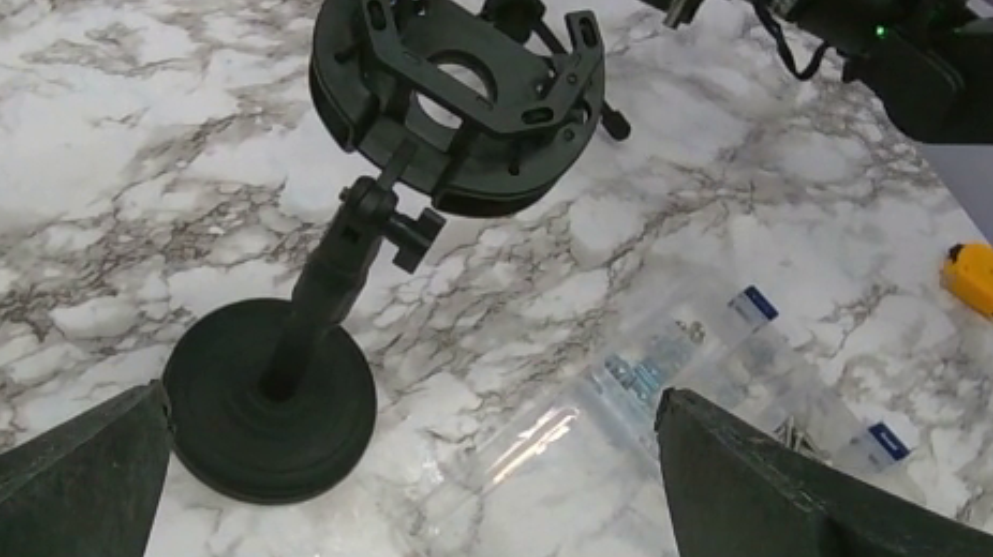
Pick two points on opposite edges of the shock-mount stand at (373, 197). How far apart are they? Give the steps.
Real size ≈ 24.5 cm
Edge pixels: (194, 472), (488, 22)
Size in pixels = √((488 − 194)² + (472 − 22)²) = 538 px
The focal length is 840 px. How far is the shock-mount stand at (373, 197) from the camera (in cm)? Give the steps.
Depth = focal length × real size / size in pixels = 840 × 24.5 / 538 = 38.3 cm
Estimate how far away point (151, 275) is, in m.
0.45
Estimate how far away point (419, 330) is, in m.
0.49
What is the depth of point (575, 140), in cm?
29.7
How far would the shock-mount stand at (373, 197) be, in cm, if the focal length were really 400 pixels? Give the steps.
Depth = focal length × real size / size in pixels = 400 × 24.5 / 538 = 18.2 cm
